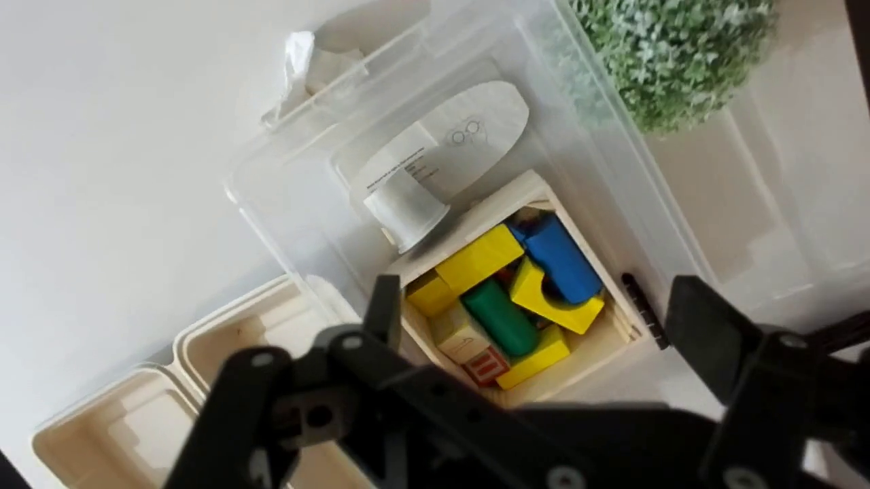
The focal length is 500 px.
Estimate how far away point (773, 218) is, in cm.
38.9
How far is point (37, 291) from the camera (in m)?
0.407
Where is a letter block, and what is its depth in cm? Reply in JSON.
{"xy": [468, 343], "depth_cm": 36.1}
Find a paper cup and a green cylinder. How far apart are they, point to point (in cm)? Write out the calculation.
Paper cup: at (407, 206), depth ≈ 33.8 cm
Green cylinder: at (500, 317), depth ≈ 36.9 cm
Gap in the image plane ≈ 10.4 cm
Depth gap = 36.9 - 33.8 = 3.1 cm
Straight-line distance = sqrt(gap in the image plane^2 + depth gap^2) = sqrt(10.4^2 + 3.1^2) = 10.9 cm
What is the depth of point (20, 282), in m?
0.405
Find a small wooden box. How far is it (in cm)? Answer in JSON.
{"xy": [591, 363], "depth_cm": 35.5}
